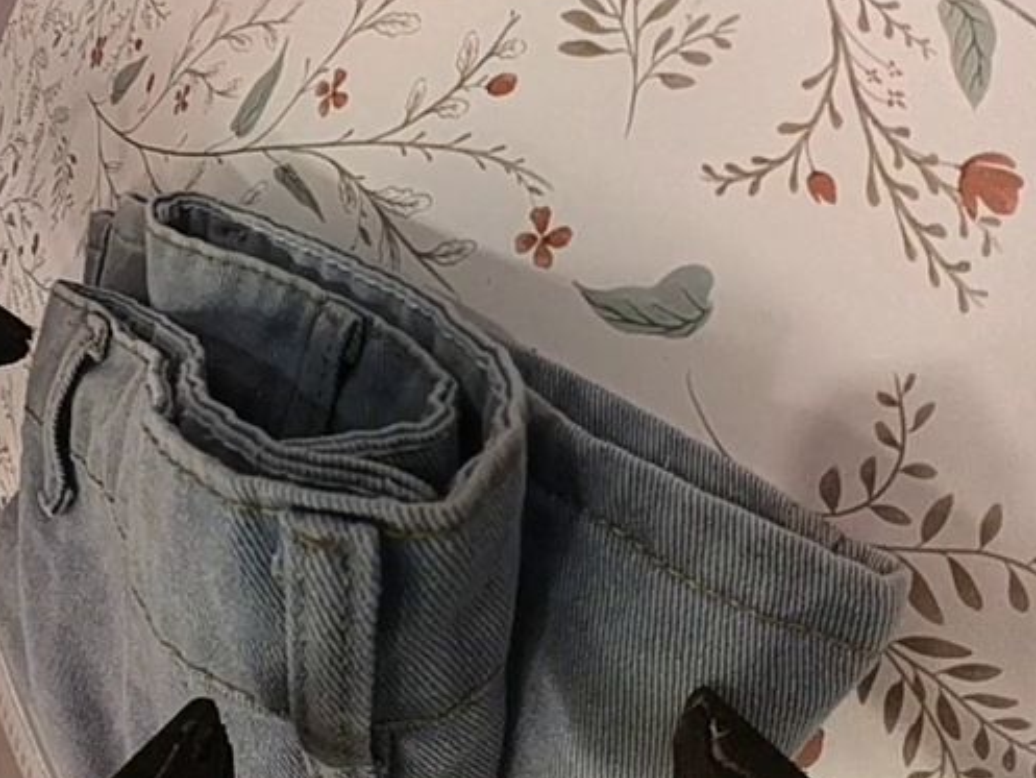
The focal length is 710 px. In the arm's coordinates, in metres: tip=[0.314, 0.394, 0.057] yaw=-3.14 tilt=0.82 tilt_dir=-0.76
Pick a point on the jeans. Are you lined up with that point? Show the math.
Jeans: at (399, 564)
Going straight down, the gripper lands at: (548, 679)
Error right in the image ~ -0.006 m
Error up in the image ~ 0.026 m
Image right, in the arm's axes = (cos(yaw), sin(yaw)) = (cos(-3.14), sin(-3.14)) = (-1.000, -0.002)
Image up, in the arm's axes = (-sin(yaw), cos(yaw)) = (0.002, -1.000)
Move = error right * image right + error up * image up = -0.006 * (-1.000, -0.002) + 0.026 * (0.002, -1.000) = (0.006, -0.026) m
New position = tip + move = (0.314, 0.394) + (0.006, -0.026) = (0.320, 0.368) m
Length of the move = sqrt(0.006**2 + (-0.026)**2) = 0.027 m
Lined up (within 0.02 m)? 0.027 >= 0.02, so no
